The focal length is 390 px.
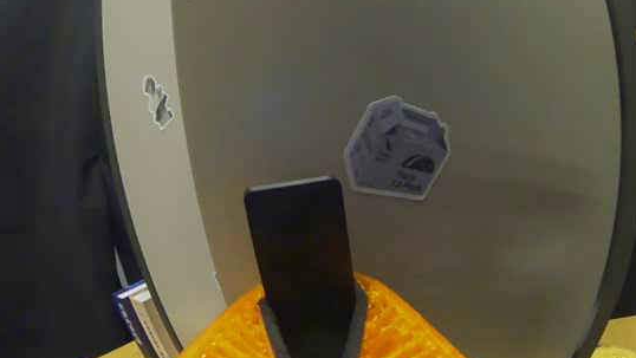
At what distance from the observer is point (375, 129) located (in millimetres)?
143

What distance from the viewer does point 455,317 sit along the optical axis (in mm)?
165

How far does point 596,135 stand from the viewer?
0.432 ft

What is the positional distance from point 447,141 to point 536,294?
4.02 inches

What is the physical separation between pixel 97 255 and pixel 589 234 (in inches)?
39.33

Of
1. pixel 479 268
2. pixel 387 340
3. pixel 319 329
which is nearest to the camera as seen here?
pixel 387 340

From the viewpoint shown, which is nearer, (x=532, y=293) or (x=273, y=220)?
(x=273, y=220)

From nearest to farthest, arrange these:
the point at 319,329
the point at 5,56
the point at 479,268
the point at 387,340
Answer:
the point at 387,340 → the point at 319,329 → the point at 479,268 → the point at 5,56

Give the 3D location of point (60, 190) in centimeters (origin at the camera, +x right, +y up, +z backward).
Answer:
(-62.0, -6.0, -77.1)

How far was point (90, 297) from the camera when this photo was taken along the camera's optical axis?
813mm

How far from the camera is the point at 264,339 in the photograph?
107 mm

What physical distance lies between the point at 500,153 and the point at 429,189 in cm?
3.4

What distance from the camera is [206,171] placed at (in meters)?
0.153

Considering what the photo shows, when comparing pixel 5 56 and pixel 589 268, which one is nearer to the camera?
pixel 589 268

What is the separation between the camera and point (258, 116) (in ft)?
0.470

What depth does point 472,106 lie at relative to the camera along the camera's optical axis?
0.451 feet

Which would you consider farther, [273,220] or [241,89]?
[241,89]

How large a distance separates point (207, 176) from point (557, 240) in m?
0.159

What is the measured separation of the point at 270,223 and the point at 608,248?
0.532 ft

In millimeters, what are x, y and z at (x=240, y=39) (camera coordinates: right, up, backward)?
(-31, 61, -136)

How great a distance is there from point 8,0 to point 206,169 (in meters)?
0.968

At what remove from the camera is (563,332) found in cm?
16.2

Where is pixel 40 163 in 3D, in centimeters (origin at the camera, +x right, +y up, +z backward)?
(-65.8, 1.0, -73.0)
